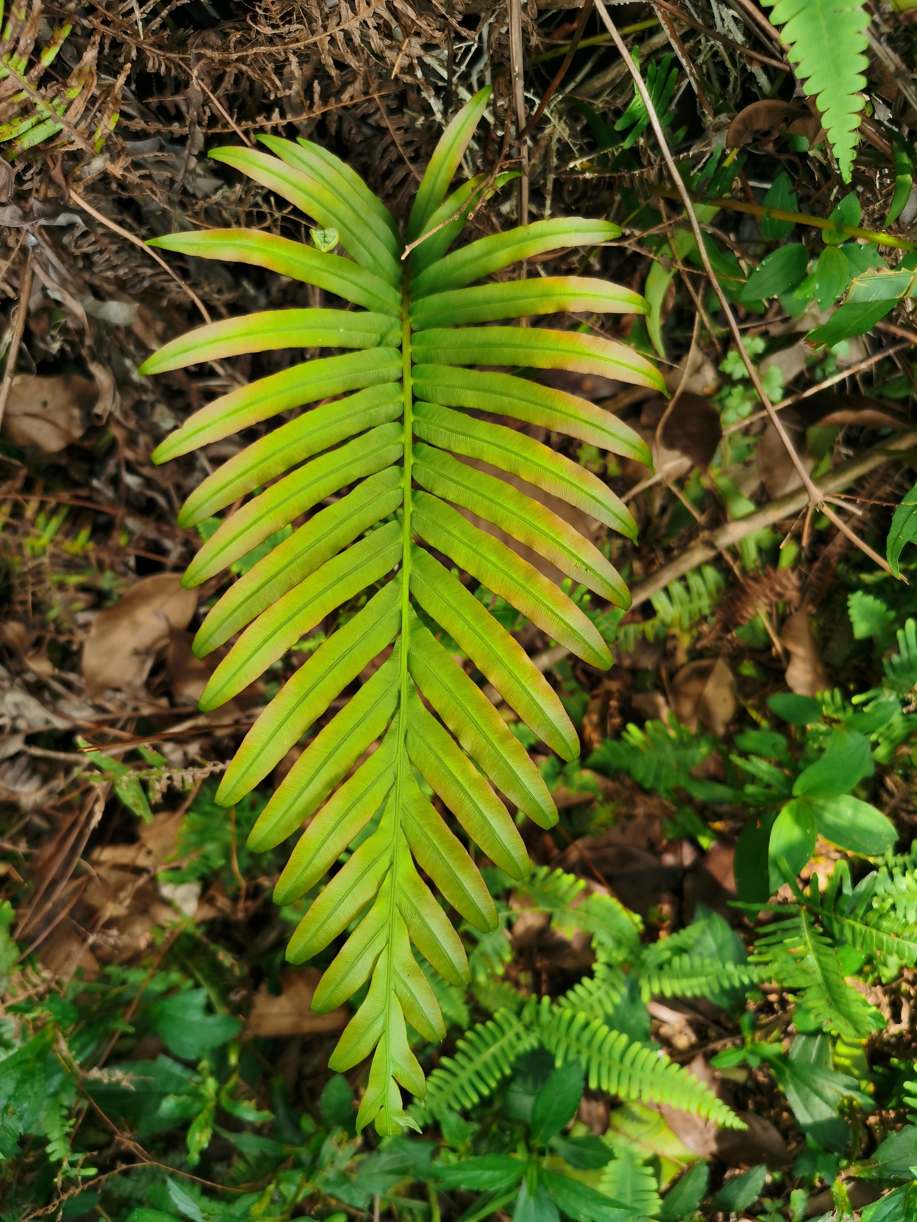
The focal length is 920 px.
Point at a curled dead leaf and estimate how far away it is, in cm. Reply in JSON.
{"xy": [135, 632], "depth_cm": 41.2}
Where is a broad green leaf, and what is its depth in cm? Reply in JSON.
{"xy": [277, 336], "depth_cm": 29.6}
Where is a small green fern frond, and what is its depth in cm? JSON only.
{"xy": [628, 1067], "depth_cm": 34.9}
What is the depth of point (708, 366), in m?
0.40
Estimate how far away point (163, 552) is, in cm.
43.3
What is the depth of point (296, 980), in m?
0.40
